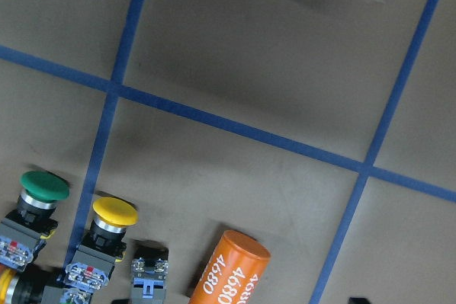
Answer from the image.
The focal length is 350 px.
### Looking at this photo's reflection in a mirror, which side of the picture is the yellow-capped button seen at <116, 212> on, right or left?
right

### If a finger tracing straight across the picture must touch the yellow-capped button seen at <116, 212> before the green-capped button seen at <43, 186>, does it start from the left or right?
right

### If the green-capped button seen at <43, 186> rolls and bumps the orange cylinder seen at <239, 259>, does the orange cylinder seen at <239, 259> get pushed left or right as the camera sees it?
right

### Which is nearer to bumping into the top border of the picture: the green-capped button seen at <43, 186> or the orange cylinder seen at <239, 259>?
the green-capped button

